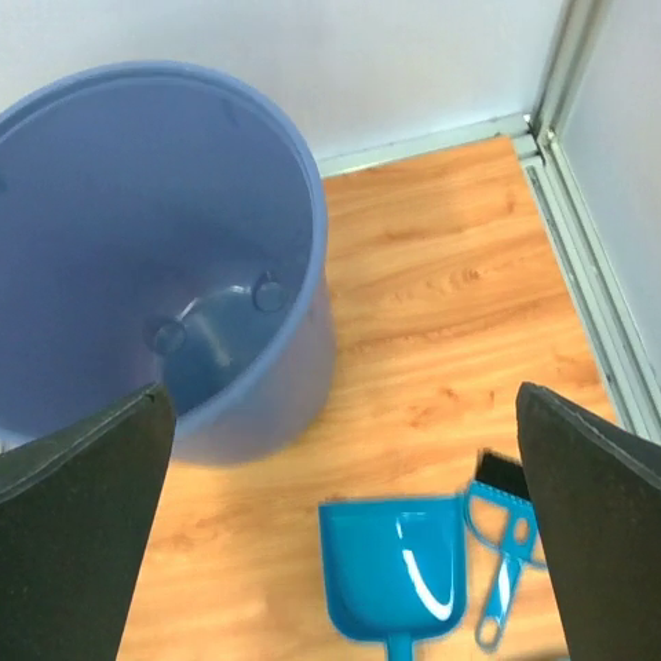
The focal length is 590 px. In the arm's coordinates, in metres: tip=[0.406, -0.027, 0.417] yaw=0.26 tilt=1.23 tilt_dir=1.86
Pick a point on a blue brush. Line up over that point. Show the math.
Blue brush: pixel (499, 488)
Going straight down, the gripper lands at: (381, 502)
Gap right in the image ≈ 0.103 m
Gap up in the image ≈ 0.011 m
Image right, in the arm's axes = (cos(yaw), sin(yaw)) = (cos(0.26), sin(0.26)) = (0.966, 0.257)
Image up, in the arm's axes = (-sin(yaw), cos(yaw)) = (-0.257, 0.966)
Move = gap right * image right + gap up * image up = 0.103 * (0.966, 0.257) + 0.011 * (-0.257, 0.966) = (0.097, 0.037) m
New position = tip + move = (0.406, -0.027) + (0.097, 0.037) = (0.503, 0.010) m
Distance to move = sqrt(0.097^2 + 0.037^2) = 0.104 m
Lined up before the move (within 0.02 m)? 0.104 >= 0.02, so no
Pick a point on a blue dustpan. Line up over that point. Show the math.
Blue dustpan: pixel (393, 540)
Going straight down, the gripper lands at: (381, 502)
Gap right in the image ≈ 0.009 m
Gap up in the image ≈ -0.032 m
Image right, in the arm's axes = (cos(yaw), sin(yaw)) = (cos(0.26), sin(0.26)) = (0.966, 0.257)
Image up, in the arm's axes = (-sin(yaw), cos(yaw)) = (-0.257, 0.966)
Move = gap right * image right + gap up * image up = 0.009 * (0.966, 0.257) + (-0.032) * (-0.257, 0.966) = (0.017, -0.029) m
New position = tip + move = (0.406, -0.027) + (0.017, -0.029) = (0.423, -0.056) m
Distance to move = sqrt(0.017^2 + (-0.029)^2) = 0.034 m
Lined up before the move (within 0.02 m)? 0.034 >= 0.02, so no
